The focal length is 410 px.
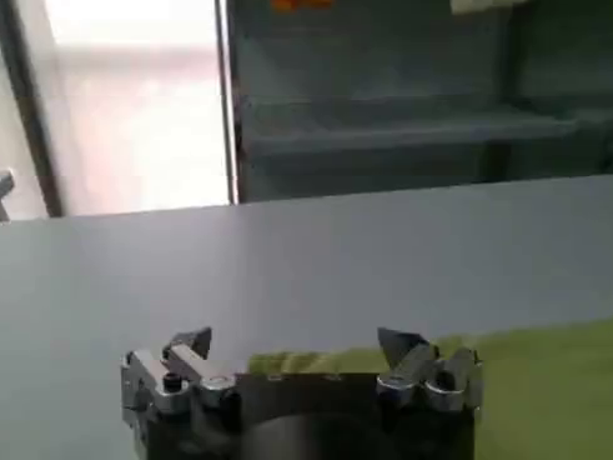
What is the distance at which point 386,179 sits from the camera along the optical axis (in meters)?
1.46

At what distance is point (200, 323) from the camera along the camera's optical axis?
0.921 ft

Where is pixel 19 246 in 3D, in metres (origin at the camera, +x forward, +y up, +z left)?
(0.372, -0.016, 0.277)

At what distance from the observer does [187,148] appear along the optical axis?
1.50 metres

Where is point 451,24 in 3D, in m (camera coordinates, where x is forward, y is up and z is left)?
(1.319, 0.636, -0.445)

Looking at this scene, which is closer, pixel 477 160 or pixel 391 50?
pixel 391 50

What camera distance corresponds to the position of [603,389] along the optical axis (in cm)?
23.8

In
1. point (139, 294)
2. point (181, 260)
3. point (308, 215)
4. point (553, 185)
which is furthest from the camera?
point (553, 185)

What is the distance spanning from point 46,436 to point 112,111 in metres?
1.43

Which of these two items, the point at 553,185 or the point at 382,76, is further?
the point at 382,76

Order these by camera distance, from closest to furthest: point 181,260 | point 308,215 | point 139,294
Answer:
point 139,294 → point 181,260 → point 308,215

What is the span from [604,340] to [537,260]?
0.10 m

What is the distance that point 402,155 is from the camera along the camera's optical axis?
1.43m

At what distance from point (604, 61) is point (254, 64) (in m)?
1.17

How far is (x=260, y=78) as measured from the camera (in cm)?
125.7

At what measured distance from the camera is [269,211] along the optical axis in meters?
0.46

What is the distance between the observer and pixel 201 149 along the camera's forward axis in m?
1.51

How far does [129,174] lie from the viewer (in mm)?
1508

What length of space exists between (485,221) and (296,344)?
267 mm

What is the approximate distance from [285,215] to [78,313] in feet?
0.74

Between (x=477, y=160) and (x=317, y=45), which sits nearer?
(x=317, y=45)

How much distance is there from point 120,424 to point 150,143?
4.640 ft

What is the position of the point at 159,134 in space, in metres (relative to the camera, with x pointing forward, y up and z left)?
(1.460, 0.347, 0.537)
